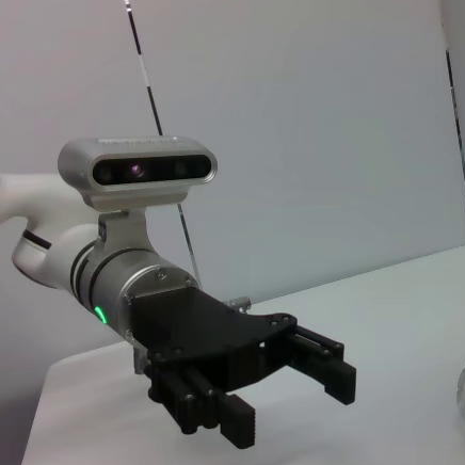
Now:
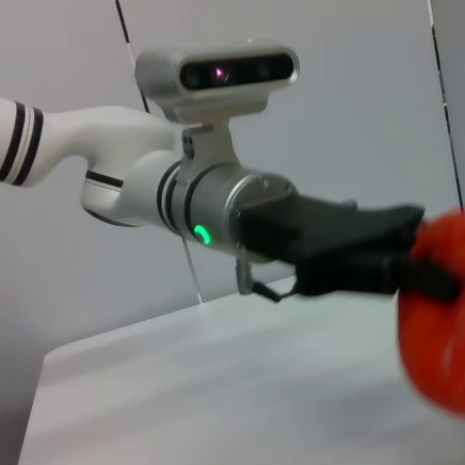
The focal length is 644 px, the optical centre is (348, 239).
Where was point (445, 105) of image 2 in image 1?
[458, 121]
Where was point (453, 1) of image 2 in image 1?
out of view
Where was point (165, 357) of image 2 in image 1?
hidden
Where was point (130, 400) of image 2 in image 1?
[132, 414]
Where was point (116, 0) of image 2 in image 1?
[129, 12]
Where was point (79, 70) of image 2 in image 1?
[92, 80]
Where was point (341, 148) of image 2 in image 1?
[353, 163]
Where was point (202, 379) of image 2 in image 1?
hidden
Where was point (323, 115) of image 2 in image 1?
[335, 129]
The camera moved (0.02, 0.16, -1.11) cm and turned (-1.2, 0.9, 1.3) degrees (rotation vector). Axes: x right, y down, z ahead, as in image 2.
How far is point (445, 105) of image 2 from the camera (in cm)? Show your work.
Match in image 1: (458, 121)
Lens distortion: small
Corrected for the turn = (458, 121) rotated by (1.2, -0.9, -1.3) degrees = (445, 105)
Shift in x = 445 - 445 = 0 px, too small to triangulate
Depth ≈ 93.2 cm
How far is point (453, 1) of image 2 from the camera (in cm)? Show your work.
Match in image 1: out of view, so can't triangulate
Depth ≈ 84.4 cm
